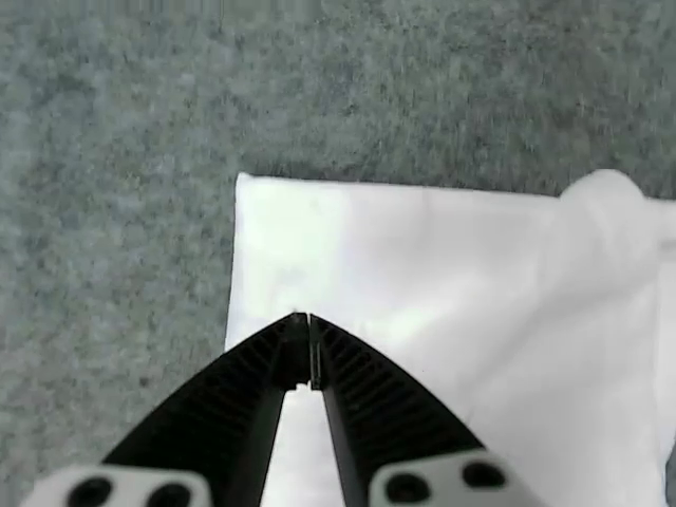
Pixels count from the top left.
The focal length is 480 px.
1. depth of the point at 606,239
Report lengths in cm. Number only.
17.2
2. What is the distance between the white folded fabric shirt at 444,306 and the point at 606,239, measured point to point? Report lengths in cm. Number only.
6.2
3. The point at 306,332 is how far from the camera? Report lengths in cm. Number only.
12.3
4. What's the distance to the point at 359,213 from the camera position? Report lengths in cm. Number only.
17.5
5. Q: distance between the point at 398,189 and the point at 473,38? Report lengths in cm. Number only.
6.1
6. In the actual world, the point at 359,213 is how far from the point at 362,408? Report lengths in cm. Number only.
9.3
7. How far does the camera sit from the white folded fabric shirt at 444,306? Report lengths in cm. Number only.
17.6
